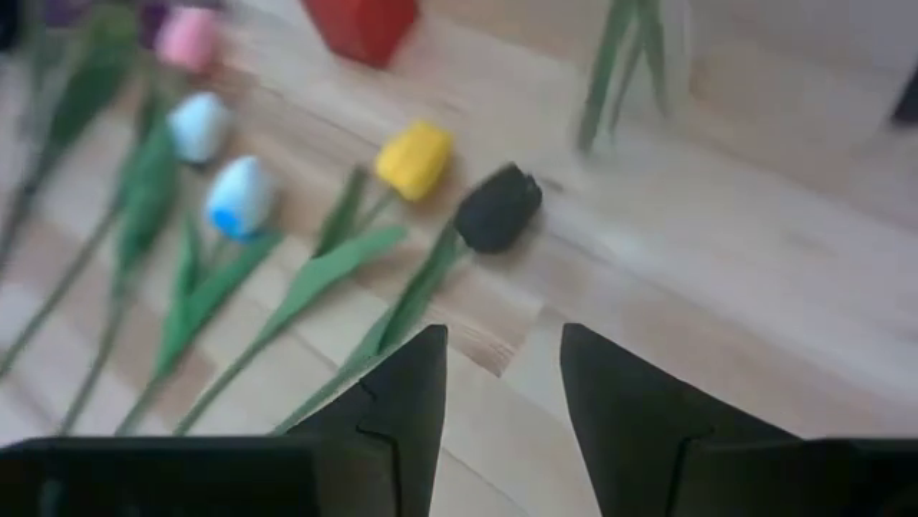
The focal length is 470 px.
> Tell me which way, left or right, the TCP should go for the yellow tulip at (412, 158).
Left
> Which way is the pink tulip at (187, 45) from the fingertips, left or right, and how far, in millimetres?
205 mm to the left
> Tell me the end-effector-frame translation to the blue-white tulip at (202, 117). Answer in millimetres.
179 mm to the left, 37 mm up, 219 mm forward
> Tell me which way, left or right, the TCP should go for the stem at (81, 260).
Left
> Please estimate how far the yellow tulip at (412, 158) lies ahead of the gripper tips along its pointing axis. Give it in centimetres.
Around 15.6 cm
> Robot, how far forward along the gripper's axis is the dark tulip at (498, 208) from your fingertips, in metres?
Around 0.123 m
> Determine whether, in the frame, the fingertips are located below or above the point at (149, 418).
Above
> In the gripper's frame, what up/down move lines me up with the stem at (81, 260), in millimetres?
60 mm down
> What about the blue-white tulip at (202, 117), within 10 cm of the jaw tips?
No
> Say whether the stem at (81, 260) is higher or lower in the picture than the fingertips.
Higher
